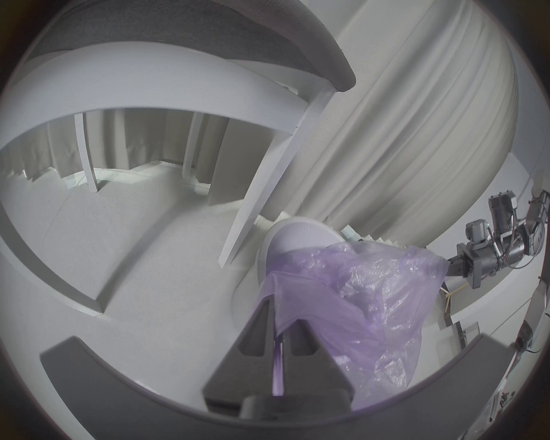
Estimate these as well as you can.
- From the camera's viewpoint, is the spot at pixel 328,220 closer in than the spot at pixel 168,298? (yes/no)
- no
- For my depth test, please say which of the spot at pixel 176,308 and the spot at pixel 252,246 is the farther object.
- the spot at pixel 252,246
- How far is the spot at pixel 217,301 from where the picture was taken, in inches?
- 12.5 inches
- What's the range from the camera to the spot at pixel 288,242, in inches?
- 11.5 inches
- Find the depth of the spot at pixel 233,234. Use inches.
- 11.2 inches
